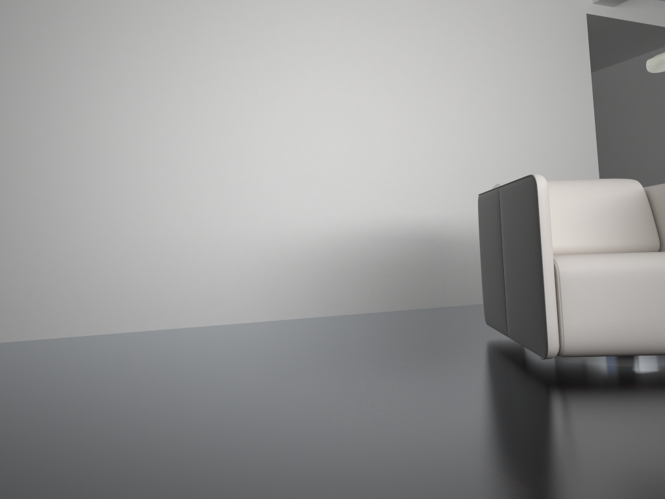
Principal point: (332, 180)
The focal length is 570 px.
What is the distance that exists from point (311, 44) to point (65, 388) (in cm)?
252

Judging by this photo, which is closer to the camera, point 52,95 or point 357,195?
point 52,95

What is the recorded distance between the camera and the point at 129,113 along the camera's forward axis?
3216 millimetres

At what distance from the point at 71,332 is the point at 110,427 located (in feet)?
5.72

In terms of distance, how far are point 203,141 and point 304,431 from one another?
7.43ft

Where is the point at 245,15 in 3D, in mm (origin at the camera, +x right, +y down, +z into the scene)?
(-542, -1022, 3546)

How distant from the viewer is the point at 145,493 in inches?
41.1

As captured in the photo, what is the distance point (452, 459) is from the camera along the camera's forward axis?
1162mm

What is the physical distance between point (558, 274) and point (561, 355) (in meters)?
0.26

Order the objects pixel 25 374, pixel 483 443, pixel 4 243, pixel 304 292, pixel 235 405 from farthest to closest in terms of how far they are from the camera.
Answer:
pixel 304 292 → pixel 4 243 → pixel 25 374 → pixel 235 405 → pixel 483 443

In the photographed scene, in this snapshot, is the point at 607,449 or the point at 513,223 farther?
the point at 513,223

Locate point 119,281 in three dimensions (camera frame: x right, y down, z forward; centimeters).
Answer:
(-116, 54, 310)

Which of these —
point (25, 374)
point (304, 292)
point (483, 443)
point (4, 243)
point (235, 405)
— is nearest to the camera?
point (483, 443)

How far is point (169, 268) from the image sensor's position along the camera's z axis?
3203 millimetres

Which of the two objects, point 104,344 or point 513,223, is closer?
point 513,223

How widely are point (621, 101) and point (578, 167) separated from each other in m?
2.05

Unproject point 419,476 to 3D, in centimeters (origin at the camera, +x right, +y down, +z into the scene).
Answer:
(16, 56, 108)

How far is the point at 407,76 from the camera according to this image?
13.0 feet

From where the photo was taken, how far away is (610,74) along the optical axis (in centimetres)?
615

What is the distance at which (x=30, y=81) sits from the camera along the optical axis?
304 cm

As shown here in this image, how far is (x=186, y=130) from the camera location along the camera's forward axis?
3.33m

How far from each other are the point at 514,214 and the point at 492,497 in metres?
1.27

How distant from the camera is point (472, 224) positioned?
4.02 metres
